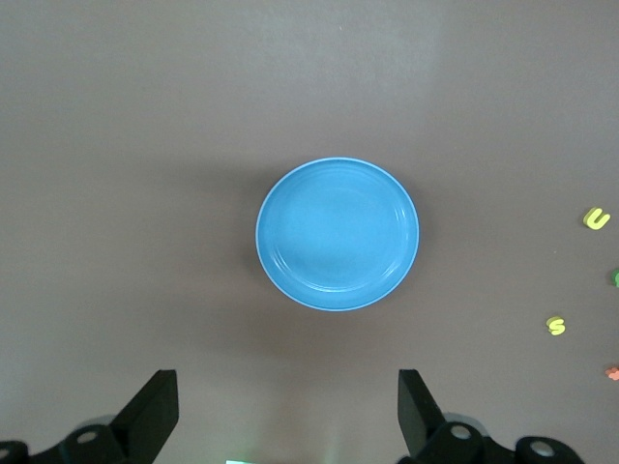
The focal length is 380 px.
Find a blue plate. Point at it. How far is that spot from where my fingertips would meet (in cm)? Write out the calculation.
Where the fingertips would meet: at (288, 377), depth ≈ 16.4 cm
Blue plate: at (338, 224), depth ≈ 46.8 cm
Forward = object depth − fingertip depth = 46.8 − 16.4 = 30.4 cm
Right of the fingertips ≈ 4.3 cm
Down from the fingertips ≈ -7.7 cm
Straight-line distance = √(forward² + right² + down²) = √(30.4² + 4.3² + (-7.7)²) = 31.7 cm
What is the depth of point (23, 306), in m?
0.512
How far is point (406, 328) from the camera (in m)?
0.522
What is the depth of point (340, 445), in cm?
59.5
